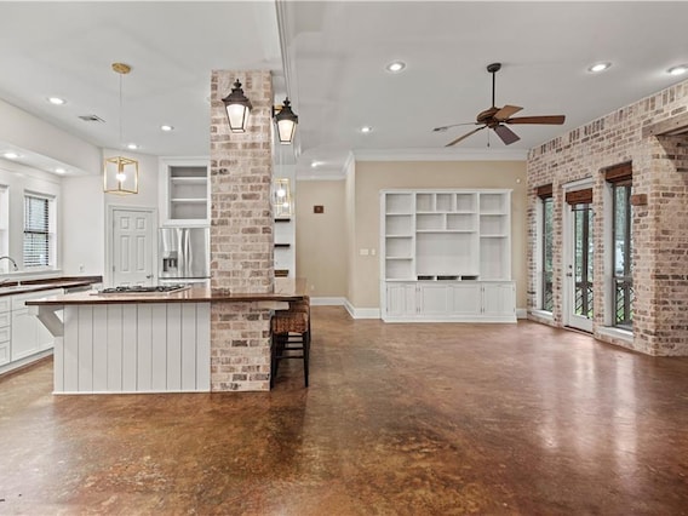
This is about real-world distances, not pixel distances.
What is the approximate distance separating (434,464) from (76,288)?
17.3 ft

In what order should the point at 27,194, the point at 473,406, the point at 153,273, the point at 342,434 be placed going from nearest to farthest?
1. the point at 342,434
2. the point at 473,406
3. the point at 27,194
4. the point at 153,273

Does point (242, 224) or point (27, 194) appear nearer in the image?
point (242, 224)

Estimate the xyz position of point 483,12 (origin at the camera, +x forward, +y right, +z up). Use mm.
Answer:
(3069, 1079, 1893)

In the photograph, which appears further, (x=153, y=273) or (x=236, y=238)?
(x=153, y=273)

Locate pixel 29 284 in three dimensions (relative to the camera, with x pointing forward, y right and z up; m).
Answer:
(5.16, -4.15, -0.35)

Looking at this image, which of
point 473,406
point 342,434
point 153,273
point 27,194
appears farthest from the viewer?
point 153,273

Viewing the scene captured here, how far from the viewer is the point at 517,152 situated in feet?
23.6

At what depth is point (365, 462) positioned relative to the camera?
2.35 meters

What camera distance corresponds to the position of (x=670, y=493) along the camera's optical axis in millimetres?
2066

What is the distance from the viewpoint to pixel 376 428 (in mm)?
2813

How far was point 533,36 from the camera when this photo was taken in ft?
11.2

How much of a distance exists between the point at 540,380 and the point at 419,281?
3242mm

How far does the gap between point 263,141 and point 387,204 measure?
13.1 feet

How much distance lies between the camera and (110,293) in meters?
3.66

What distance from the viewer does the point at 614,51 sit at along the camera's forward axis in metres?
3.70

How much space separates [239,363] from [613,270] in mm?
5205

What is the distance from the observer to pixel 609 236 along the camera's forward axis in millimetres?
5587

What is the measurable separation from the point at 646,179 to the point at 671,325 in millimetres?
1768

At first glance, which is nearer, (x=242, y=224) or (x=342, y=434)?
(x=342, y=434)

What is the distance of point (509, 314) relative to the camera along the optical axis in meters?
6.95

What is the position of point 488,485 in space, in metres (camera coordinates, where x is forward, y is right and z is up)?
(2.13, 0.77, -1.22)

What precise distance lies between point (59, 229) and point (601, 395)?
289 inches
